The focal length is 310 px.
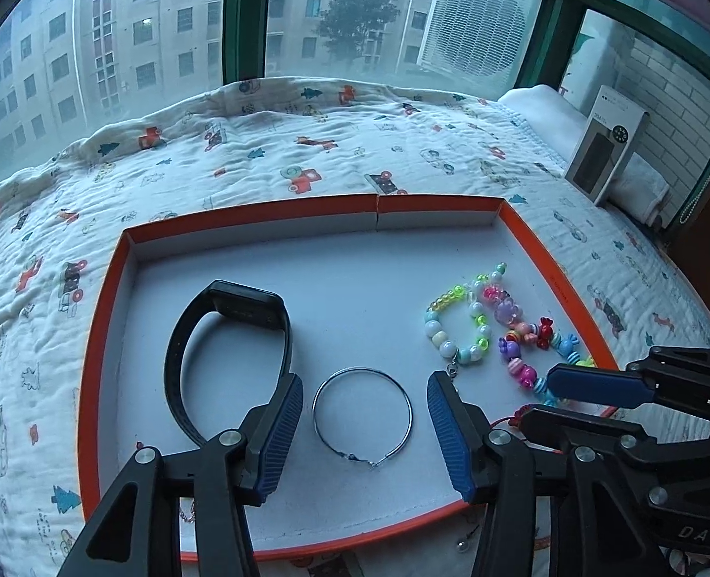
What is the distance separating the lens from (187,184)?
242mm

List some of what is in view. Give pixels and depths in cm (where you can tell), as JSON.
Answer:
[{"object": "small charm", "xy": [463, 544], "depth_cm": 10.0}, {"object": "orange-rimmed tray", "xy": [117, 272], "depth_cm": 15.2}, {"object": "black band", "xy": [226, 341]}, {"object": "silver hoop", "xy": [363, 415]}, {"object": "grey box", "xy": [606, 148]}, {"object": "candy-bead bracelet", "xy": [527, 346]}]

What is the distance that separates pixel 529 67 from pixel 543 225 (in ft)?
1.712

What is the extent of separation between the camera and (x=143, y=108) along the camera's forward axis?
28.1cm

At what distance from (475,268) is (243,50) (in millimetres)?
363

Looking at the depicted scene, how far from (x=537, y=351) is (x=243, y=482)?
188mm

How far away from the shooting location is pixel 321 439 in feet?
0.430

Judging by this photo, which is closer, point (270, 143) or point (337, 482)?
point (337, 482)

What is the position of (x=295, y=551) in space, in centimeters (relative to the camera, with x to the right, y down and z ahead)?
(-2.2, 9.2, 7.6)

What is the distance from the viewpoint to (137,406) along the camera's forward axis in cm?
12.4

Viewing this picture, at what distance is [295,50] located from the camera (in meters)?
0.327

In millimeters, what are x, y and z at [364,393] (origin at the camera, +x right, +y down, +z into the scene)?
(4, 53, 148)

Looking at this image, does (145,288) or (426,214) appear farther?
(426,214)

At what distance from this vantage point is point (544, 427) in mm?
98

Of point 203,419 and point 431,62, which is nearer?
point 203,419

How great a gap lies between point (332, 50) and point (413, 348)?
0.436 m

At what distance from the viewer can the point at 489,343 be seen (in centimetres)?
17.4

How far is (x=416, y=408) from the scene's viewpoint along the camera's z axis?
0.477 feet
